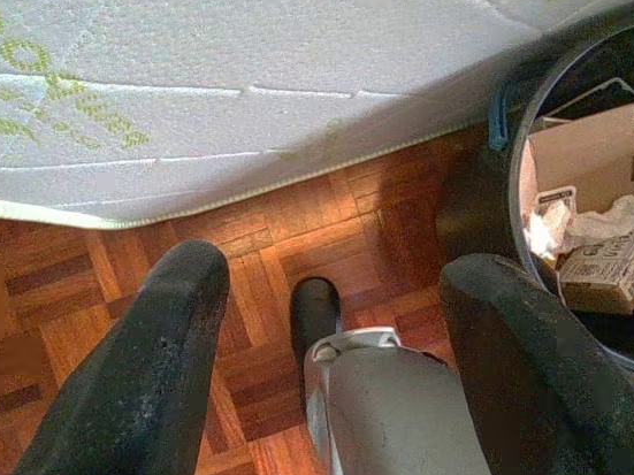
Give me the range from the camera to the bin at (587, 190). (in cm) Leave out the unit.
49
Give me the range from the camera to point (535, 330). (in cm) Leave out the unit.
7
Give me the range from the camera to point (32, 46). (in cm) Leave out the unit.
18
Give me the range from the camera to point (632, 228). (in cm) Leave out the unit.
49
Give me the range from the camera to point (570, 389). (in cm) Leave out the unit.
6
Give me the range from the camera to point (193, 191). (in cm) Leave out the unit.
52
